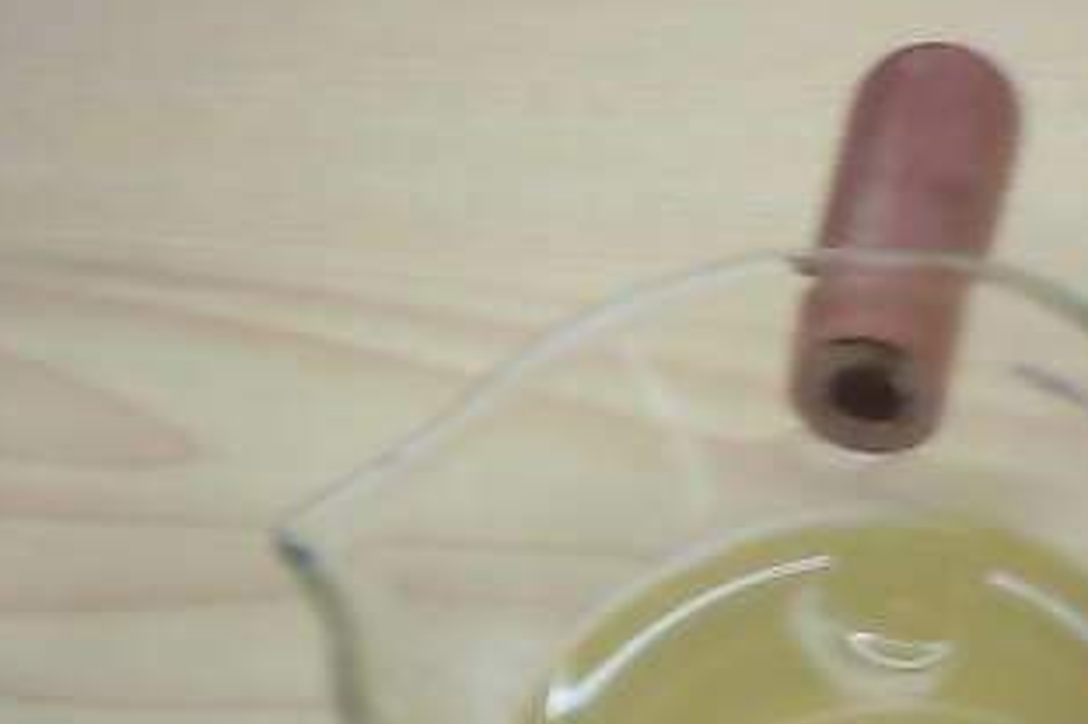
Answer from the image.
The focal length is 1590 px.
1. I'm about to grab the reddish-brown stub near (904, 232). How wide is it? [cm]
About 1.5 centimeters.
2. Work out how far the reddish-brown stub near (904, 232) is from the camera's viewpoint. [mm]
About 143 millimeters.
